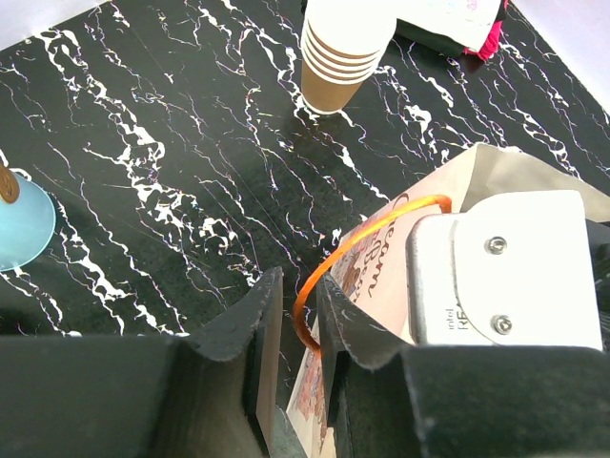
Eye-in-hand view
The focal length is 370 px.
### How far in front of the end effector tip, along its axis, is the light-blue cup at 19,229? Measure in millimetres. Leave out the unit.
147

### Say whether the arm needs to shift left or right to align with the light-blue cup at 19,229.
left

